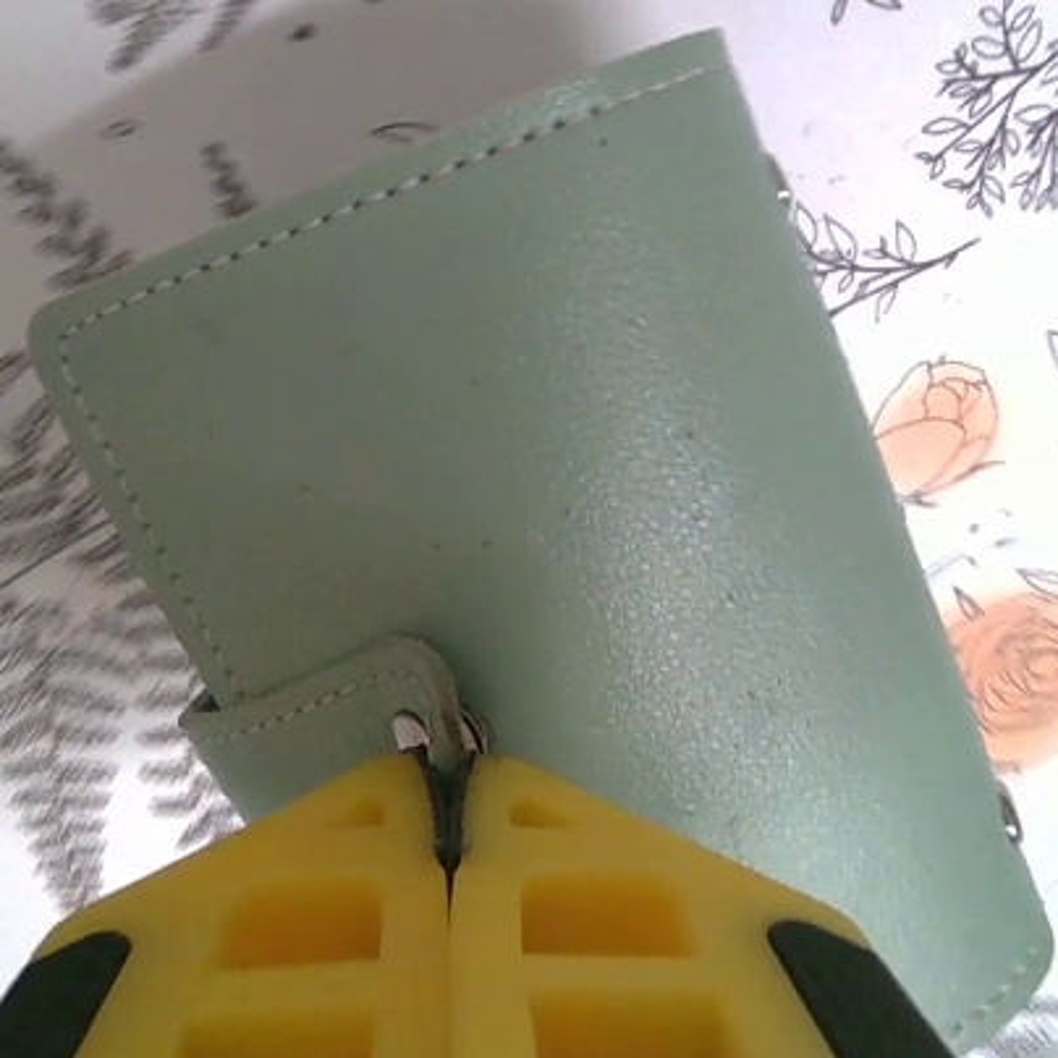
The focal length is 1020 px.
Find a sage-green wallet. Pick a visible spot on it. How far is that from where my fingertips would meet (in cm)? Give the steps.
Where the fingertips would meet: pixel (447, 814), depth ≈ 9.4 cm
Sage-green wallet: pixel (504, 401), depth ≈ 9.2 cm
Ahead = object depth − fingertip depth = 9.2 − 9.4 = -0.2 cm
Right of the fingertips ≈ 0.5 cm
Down from the fingertips ≈ -3.8 cm
Total distance = √(ahead² + right² + down²) = √((-0.2)² + 0.5² + (-3.8)²) = 3.8 cm
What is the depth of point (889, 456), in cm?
13.0
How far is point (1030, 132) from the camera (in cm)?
12.1
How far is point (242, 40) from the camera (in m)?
0.11
